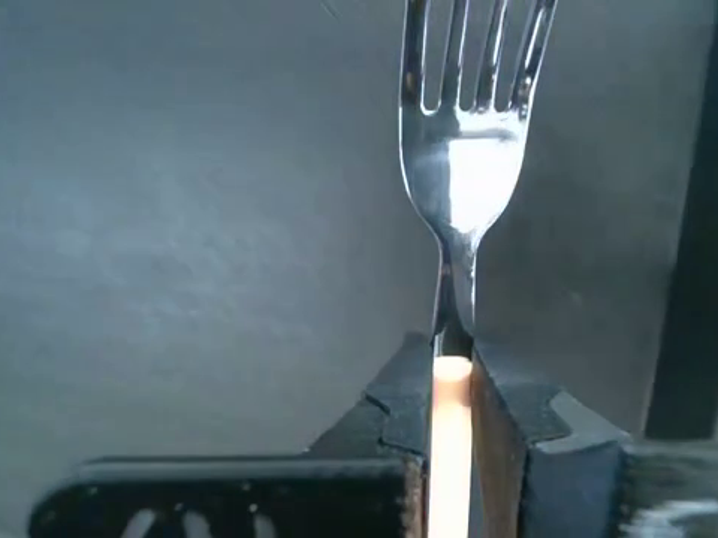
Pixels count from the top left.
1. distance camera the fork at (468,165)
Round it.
about 0.10 metres
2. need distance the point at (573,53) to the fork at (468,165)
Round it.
about 0.06 metres
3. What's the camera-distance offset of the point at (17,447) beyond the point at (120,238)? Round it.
about 0.04 metres
